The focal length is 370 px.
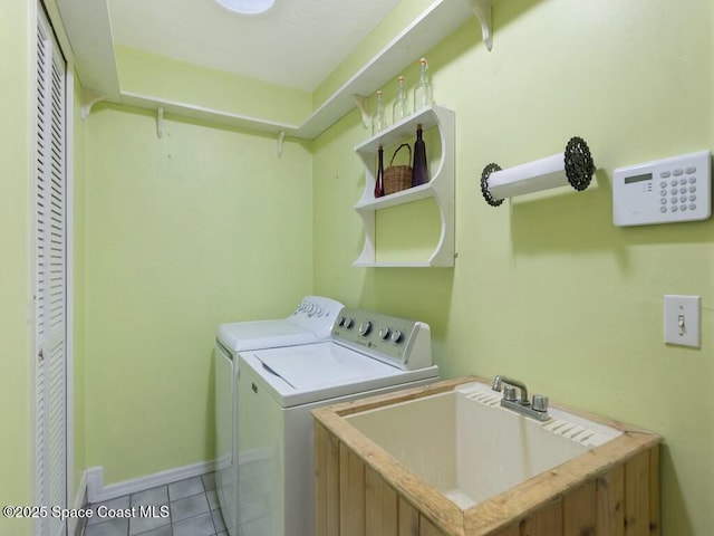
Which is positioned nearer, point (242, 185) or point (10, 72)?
point (10, 72)

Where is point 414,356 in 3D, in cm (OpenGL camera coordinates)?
(22, -34, -141)

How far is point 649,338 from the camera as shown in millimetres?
929

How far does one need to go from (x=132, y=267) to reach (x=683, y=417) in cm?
248

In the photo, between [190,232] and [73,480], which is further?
[190,232]

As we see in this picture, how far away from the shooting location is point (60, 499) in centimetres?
153

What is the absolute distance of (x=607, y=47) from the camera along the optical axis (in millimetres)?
1012

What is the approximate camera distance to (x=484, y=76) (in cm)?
138

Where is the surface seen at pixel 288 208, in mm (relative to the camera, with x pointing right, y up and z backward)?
(-492, 428, -2625)

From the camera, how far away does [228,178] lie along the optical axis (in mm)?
2414

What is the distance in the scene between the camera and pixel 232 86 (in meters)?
2.40

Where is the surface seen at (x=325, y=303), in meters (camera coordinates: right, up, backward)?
(-0.19, -0.21, -2.17)

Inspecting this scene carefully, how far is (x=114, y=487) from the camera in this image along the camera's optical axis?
2.09m

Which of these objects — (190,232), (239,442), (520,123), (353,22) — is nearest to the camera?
(520,123)

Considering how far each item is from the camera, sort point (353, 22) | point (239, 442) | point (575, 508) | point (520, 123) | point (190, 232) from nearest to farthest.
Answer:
point (575, 508) → point (520, 123) → point (239, 442) → point (353, 22) → point (190, 232)

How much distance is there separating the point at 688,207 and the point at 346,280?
169cm

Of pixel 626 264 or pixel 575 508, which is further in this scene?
pixel 626 264

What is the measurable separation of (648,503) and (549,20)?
4.53ft

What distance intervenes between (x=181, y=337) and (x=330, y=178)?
1.40 metres

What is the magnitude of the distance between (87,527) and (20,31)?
219cm

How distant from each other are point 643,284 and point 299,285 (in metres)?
2.07

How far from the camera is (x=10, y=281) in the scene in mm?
906

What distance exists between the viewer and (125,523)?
1895 millimetres
